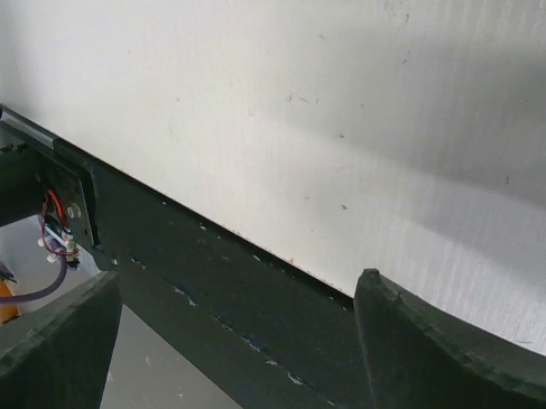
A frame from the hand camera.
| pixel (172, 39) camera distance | 24 cm |
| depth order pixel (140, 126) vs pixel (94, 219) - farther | pixel (94, 219) |
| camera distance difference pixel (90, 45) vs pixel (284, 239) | 7 cm |
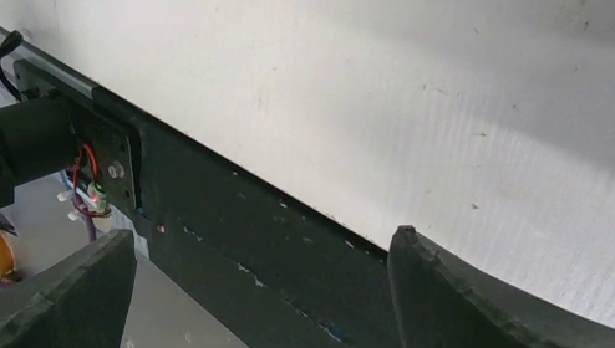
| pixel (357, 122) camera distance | 23 cm |
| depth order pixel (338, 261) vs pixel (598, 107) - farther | pixel (338, 261) |
